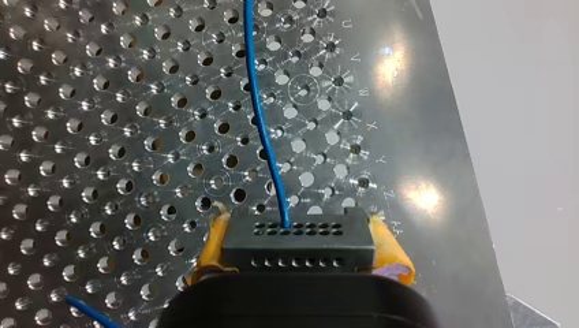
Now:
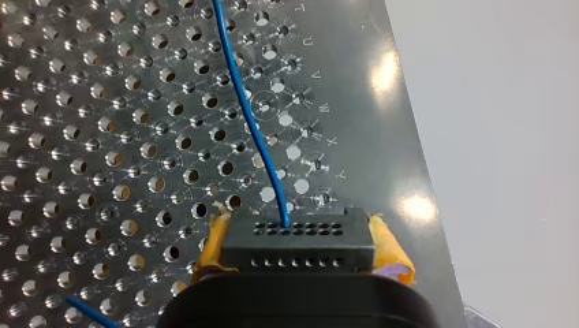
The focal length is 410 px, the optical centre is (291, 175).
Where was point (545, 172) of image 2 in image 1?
out of view
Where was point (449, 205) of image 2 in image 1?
[490, 190]
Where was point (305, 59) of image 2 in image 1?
[344, 41]
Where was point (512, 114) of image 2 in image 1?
[553, 97]
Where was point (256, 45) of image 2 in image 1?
[294, 28]
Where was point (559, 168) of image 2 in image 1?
out of view
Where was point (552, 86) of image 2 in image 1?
out of view
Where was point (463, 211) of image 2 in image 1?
[504, 195]
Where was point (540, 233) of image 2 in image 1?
out of view
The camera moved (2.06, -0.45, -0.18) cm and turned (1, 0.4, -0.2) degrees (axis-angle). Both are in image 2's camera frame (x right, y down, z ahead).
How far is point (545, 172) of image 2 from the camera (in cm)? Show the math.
Same point in image 1: out of view, so can't triangulate
Depth ~ 24.3 cm
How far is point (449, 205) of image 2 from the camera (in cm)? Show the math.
Same point in image 1: (490, 190)
Lens distortion: small
Without the rotation = (490, 190) rotated by (-1, -0.4, 0.2) degrees = (487, 198)
Disparity in x = 487 - 449 = 38 px
Pixels from centre = 487 - 291 = 196 px
Depth = (focal length * move right - pixels from centre * move ahead) / disparity = (410 * 2.06 - 196 * (-0.18)) / 38 = (844.6 - (-35.28)) / 38 = 879.88 / 38 = 23.2 cm
